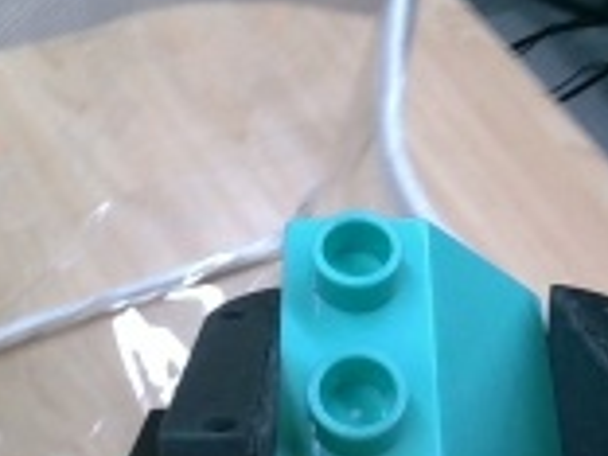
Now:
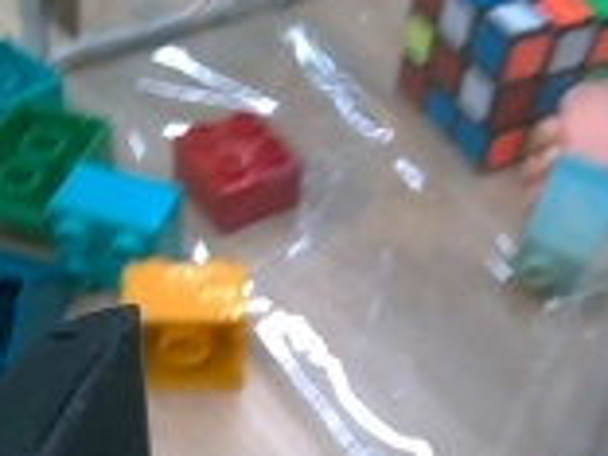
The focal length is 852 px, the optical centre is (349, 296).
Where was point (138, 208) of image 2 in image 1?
out of view
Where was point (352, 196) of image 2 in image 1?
out of view
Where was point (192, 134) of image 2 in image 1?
out of view
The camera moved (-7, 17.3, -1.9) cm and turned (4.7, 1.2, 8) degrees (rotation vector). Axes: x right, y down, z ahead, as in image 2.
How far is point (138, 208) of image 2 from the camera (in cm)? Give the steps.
In image 1: out of view, so can't triangulate
Estimated depth ~ 23.3 cm
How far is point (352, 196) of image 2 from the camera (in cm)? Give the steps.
In image 1: out of view, so can't triangulate
Estimated depth ~ 29.4 cm
